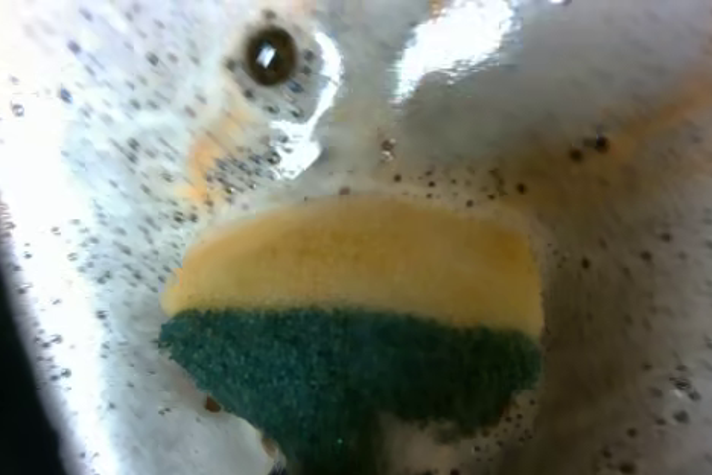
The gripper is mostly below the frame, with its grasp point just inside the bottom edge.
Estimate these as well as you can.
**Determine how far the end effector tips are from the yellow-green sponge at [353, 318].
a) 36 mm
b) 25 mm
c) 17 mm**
a)

